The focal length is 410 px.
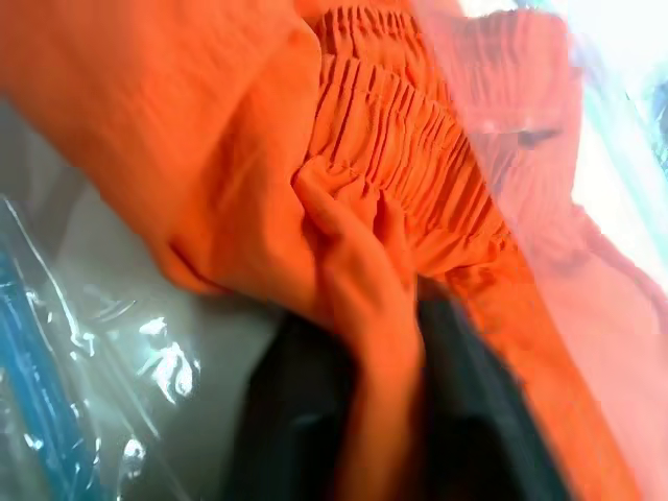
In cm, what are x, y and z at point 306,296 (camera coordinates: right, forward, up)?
(-0.3, 6.3, -0.7)

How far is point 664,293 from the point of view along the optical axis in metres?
0.157

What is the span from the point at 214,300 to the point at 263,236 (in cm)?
2.2

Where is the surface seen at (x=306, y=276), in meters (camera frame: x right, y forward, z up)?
(-0.003, 0.063, -0.004)

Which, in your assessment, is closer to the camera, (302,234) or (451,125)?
(302,234)

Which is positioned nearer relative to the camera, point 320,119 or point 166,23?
point 166,23

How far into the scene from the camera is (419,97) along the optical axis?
3.97 inches

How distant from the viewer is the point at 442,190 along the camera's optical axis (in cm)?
10.5

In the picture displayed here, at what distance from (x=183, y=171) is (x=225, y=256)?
15 mm

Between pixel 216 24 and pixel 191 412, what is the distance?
2.66 inches

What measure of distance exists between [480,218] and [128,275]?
8.5 cm

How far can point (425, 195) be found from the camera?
0.102m

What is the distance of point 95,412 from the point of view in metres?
0.070

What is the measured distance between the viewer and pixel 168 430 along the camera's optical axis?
0.243 ft

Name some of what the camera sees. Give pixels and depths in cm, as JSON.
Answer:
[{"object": "orange cloth", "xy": [387, 135], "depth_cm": 9.4}]

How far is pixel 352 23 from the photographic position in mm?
97

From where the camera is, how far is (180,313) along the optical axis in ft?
0.254

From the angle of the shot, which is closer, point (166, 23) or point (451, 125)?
point (166, 23)
